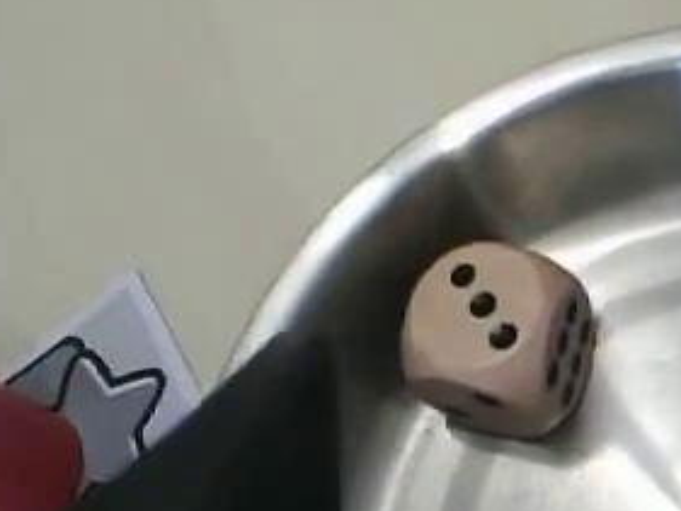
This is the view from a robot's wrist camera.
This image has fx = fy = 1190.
(1) Please verify whether the lens is less than 9 centimetres from the die seen at [500, 340].
Solution: No.
(2) Please verify whether the lens is less than 50 centimetres from the point at [376, 54].
Solution: Yes.
(3) Please verify whether the lens is less than 50 centimetres from the point at [381, 255].
Solution: Yes.
(4) Please verify whether the lens is less than 30 centimetres from the point at [284, 277].
Solution: Yes.
(5) Please verify whether the lens is less than 16 centimetres from the point at [202, 323].
Solution: No.
(6) Please verify whether the lens is less than 69 centimetres from the point at [292, 93].
Solution: Yes.
(7) What's the camera's distance to the point at [49, 158]?
Solution: 33.0 centimetres.
